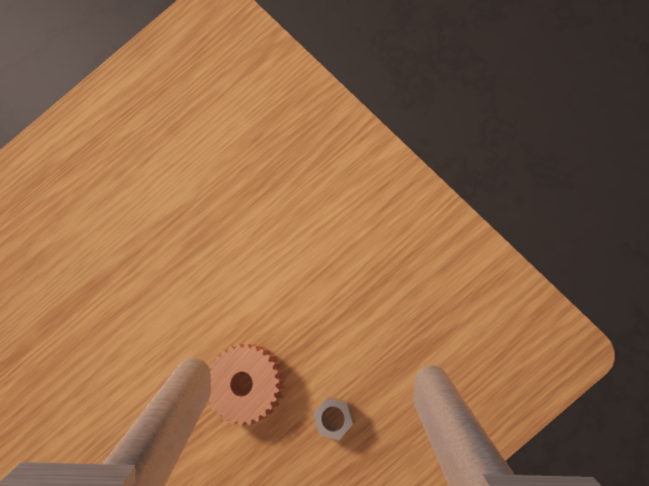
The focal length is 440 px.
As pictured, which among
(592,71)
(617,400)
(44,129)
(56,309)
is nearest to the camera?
(617,400)

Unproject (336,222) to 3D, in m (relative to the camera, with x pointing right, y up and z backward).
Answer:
(0.006, 0.011, -0.228)

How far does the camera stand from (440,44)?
0.242m

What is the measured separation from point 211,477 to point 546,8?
0.296 metres

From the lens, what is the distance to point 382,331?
0.687 feet

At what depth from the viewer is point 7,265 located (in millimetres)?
264

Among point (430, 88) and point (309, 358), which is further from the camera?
point (430, 88)

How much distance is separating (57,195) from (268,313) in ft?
0.520

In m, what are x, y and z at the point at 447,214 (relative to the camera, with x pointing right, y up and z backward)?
(0.061, 0.014, -0.217)

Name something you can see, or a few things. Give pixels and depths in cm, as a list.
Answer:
- gear (230, 388): 20.6 cm
- nut (322, 423): 19.8 cm

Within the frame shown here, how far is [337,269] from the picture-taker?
0.727 feet

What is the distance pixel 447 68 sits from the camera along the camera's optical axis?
0.779ft

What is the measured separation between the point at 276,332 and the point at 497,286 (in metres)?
0.109

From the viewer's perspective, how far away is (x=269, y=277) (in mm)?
228

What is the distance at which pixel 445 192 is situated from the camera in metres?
0.220

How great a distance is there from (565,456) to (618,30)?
208 millimetres

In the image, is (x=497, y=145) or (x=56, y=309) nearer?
(x=497, y=145)

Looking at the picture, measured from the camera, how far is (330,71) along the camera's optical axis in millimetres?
252
